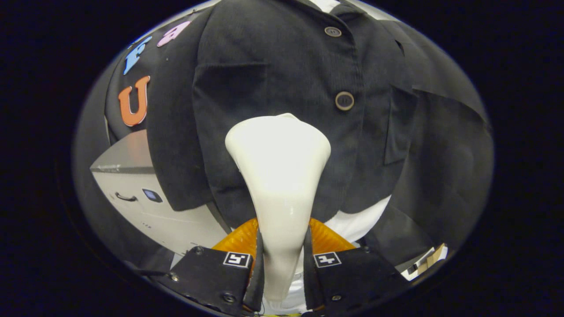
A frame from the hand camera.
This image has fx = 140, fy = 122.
Out of pixel x=356, y=248 and pixel x=256, y=237, which one is the farther away?
pixel x=256, y=237
nearer the camera? pixel x=322, y=263 or pixel x=253, y=250
pixel x=322, y=263
distance camera pixel x=243, y=256
(in millimeters) No need to be exact. Leave out the unit.
62
For this image, determine the depth of pixel x=284, y=253. (in millimeters) No need to be exact. Leave out the unit.
89
Not the pixel distance, the real one: how far is pixel x=182, y=133 from pixel x=256, y=237, in millimeters? No need to be exact. Leave out the unit.
144
please estimate depth for pixel x=182, y=133
(in millimeters) No need to be exact. Leave out the unit.
127
How far from pixel x=243, y=256 is pixel x=253, y=250, in millimeters? No need to be exact. Leave out the unit.
15
